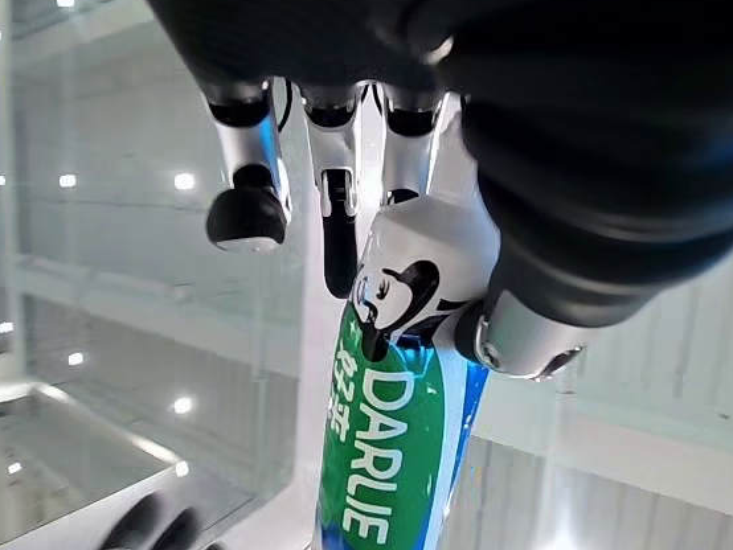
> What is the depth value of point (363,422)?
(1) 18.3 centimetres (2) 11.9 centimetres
(2)
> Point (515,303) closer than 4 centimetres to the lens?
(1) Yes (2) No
(2)
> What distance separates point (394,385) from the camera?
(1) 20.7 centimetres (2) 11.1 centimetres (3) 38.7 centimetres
(2)
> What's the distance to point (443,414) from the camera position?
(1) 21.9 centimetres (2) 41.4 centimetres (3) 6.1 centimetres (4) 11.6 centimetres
(4)
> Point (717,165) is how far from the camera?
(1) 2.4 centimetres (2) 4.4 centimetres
(2)
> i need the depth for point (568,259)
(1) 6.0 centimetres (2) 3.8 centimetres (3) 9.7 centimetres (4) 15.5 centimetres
(1)
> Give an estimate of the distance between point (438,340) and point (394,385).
1.8 centimetres
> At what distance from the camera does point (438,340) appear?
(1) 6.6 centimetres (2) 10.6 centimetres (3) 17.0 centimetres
(2)
